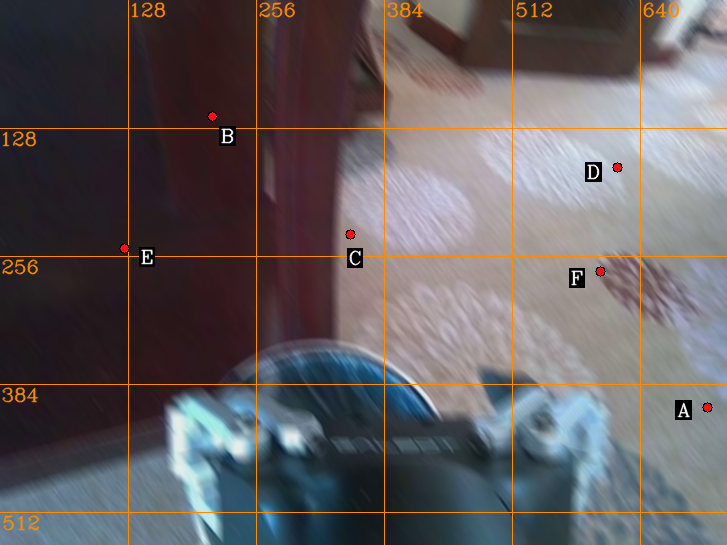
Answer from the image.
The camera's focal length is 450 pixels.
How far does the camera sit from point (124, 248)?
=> About 0.747 m.
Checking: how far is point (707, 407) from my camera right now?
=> About 0.772 m.
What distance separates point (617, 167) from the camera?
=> About 1.358 m.
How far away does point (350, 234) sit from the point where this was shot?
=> About 0.962 m.
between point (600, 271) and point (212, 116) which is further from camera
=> Point (600, 271).
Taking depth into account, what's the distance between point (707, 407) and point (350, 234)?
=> About 0.730 m.
